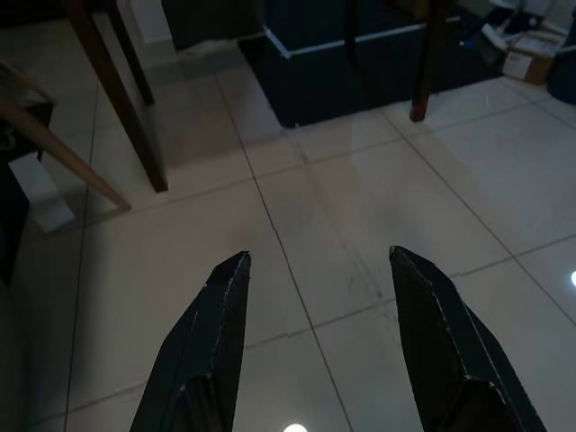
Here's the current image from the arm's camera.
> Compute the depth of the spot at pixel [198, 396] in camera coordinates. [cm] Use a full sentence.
The distance from the camera to the spot at pixel [198, 396] is 6.7 cm.
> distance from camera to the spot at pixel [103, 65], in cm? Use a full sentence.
The depth of the spot at pixel [103, 65] is 82.3 cm.
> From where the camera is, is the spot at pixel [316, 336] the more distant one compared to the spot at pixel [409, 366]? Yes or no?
yes
